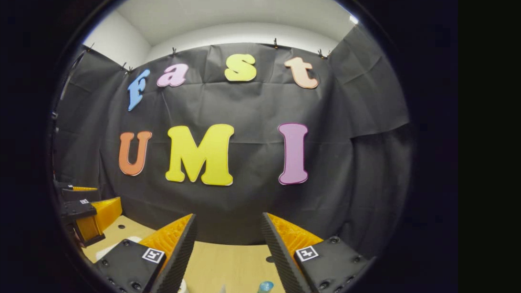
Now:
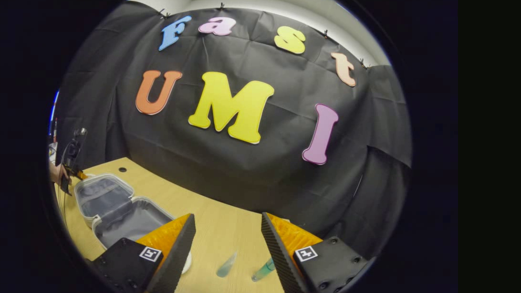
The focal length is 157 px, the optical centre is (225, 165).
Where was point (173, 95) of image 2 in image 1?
[148, 155]
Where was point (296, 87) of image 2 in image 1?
[255, 116]
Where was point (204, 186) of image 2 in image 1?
[198, 233]
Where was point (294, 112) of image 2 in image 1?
[259, 143]
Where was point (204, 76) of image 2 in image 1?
[169, 132]
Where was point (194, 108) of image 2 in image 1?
[168, 165]
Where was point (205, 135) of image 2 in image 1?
[183, 188]
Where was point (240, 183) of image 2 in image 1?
[230, 224]
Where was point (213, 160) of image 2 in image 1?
[198, 207]
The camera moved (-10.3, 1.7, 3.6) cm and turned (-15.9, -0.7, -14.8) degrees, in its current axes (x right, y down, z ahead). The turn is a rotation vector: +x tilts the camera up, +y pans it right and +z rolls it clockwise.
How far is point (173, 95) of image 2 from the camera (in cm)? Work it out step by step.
Match in image 1: (148, 155)
Lens distortion: too large to triangulate
Estimated depth ≈ 77.5 cm
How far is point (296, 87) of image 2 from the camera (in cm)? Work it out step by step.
Match in image 1: (255, 116)
Lens distortion: too large to triangulate
Estimated depth ≈ 61.9 cm
